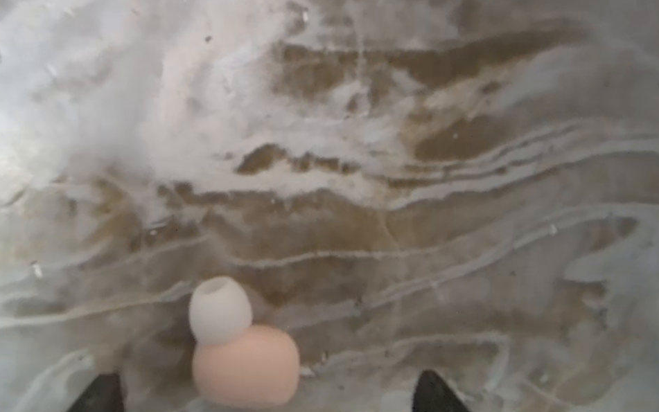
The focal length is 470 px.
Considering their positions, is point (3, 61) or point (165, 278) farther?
point (165, 278)

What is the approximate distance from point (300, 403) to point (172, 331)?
0.035 meters

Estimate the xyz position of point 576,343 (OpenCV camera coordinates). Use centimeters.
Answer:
(6.2, 3.1, 13.5)

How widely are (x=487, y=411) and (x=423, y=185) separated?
0.064m

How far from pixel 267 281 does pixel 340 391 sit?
0.034 metres

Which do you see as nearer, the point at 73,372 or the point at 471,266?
the point at 73,372

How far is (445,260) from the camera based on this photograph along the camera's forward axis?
11.3 cm

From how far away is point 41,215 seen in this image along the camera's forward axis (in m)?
0.082

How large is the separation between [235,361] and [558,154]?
0.082 meters

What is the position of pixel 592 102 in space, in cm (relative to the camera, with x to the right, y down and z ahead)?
(5.7, -2.2, 10.9)

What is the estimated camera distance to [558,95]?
0.106m

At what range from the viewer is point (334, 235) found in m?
0.102

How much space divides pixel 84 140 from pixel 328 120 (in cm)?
4.7

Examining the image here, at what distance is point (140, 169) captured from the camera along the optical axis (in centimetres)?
8.5

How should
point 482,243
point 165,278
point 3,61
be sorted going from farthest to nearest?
point 482,243, point 165,278, point 3,61

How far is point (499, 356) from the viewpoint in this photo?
0.422 ft

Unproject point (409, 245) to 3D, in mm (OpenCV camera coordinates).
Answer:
(17, 7, 109)

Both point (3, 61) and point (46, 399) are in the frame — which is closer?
point (3, 61)

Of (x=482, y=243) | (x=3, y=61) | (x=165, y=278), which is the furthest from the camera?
(x=482, y=243)

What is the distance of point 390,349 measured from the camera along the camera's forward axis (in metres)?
0.118

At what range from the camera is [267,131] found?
0.089 m

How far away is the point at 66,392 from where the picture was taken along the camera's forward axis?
0.097 metres
